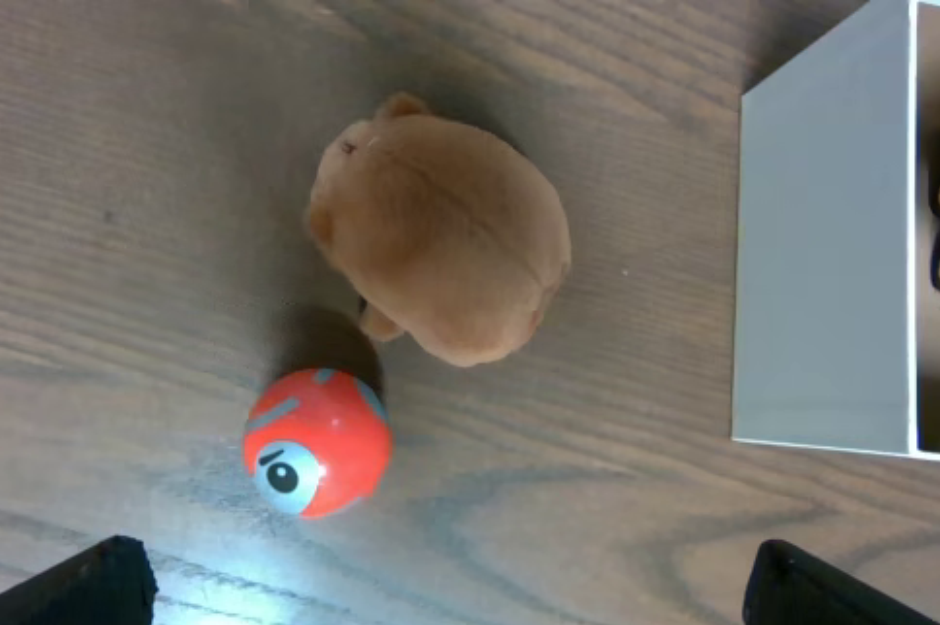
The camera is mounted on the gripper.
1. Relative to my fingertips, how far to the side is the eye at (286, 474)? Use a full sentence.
Laterally, the eye at (286, 474) lies away from the gripper tips by 5.5 centimetres to the left.
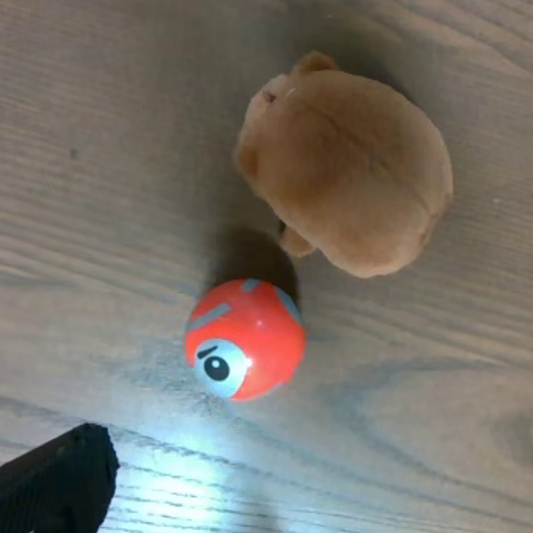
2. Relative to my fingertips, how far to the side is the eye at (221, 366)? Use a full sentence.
Laterally, the eye at (221, 366) lies away from the gripper tips by 5.4 centimetres to the left.
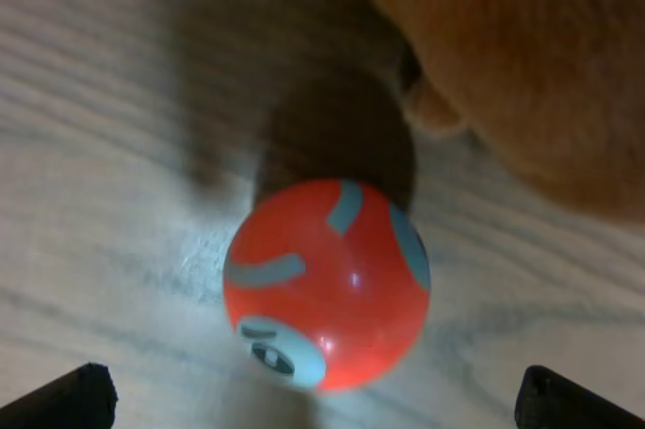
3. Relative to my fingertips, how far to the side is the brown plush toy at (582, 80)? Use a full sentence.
Laterally, the brown plush toy at (582, 80) lies away from the gripper tips by 4.4 centimetres to the right.
